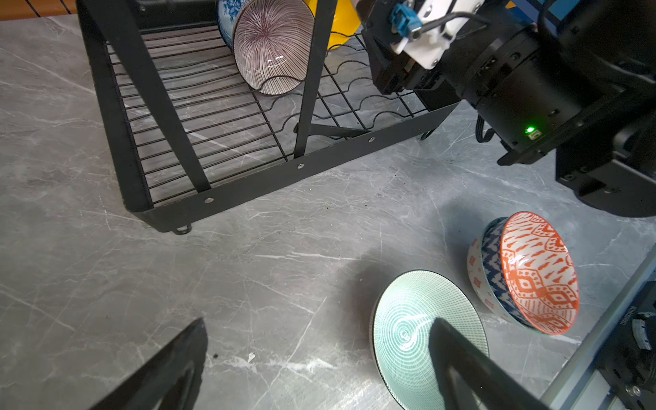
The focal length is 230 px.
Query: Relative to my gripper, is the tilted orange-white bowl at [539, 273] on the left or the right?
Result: Right.
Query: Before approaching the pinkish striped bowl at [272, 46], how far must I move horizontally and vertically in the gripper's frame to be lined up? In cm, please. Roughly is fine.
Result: Left: 6 cm; up: 12 cm.
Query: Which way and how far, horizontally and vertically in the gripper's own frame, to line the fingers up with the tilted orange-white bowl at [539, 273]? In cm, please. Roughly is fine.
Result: Right: 27 cm; down: 11 cm.
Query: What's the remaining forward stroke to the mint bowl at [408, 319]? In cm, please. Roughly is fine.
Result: 11 cm.
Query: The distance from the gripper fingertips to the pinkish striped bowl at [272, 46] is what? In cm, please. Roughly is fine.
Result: 36 cm.
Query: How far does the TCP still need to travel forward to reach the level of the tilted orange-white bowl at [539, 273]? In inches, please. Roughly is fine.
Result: 6 in.
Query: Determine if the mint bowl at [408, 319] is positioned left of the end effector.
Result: Nope.
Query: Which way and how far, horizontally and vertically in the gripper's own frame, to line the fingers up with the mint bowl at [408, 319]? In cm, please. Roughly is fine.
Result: Right: 10 cm; down: 14 cm.
